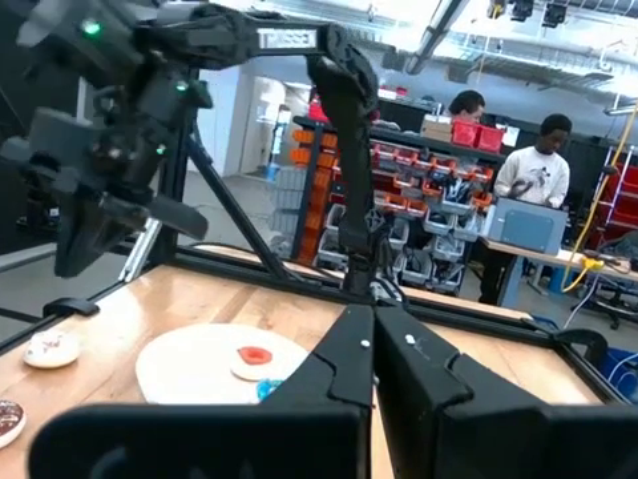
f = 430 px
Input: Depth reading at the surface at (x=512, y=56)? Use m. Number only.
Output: 4.41
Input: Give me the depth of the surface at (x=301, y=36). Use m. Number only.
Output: 0.49
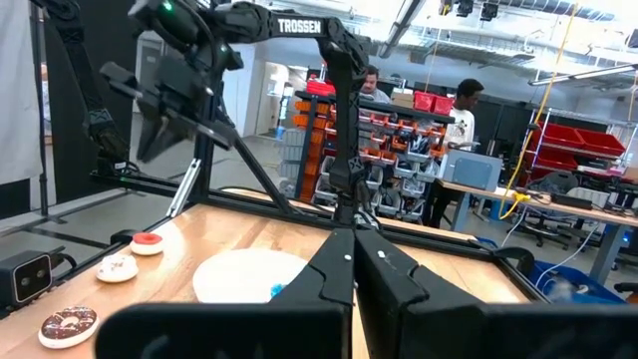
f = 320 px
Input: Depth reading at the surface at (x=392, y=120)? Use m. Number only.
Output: 2.21
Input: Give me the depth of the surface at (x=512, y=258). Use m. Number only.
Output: 0.74
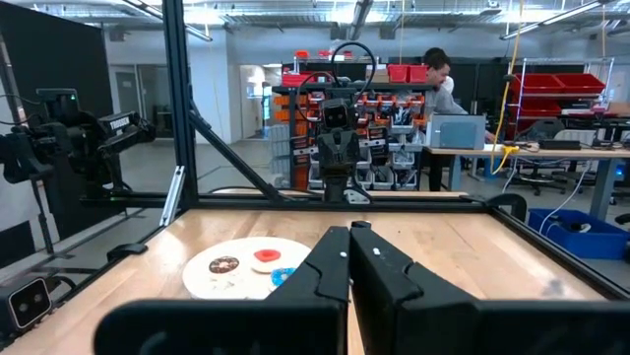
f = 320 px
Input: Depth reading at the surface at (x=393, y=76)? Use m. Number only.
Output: 2.22
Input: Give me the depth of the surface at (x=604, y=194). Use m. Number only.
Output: 2.36
